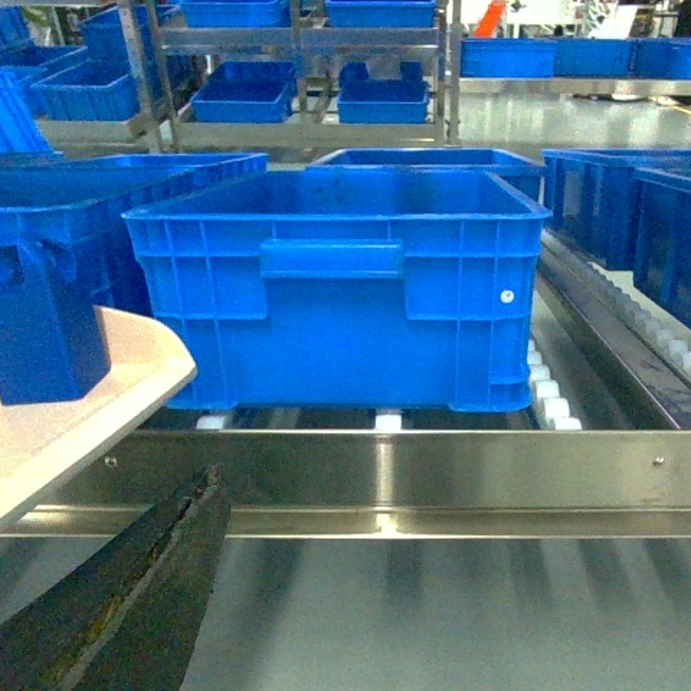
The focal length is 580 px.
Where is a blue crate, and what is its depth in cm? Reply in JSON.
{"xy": [385, 279], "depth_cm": 43.7}
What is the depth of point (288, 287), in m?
0.441
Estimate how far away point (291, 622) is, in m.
0.708
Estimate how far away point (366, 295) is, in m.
0.443
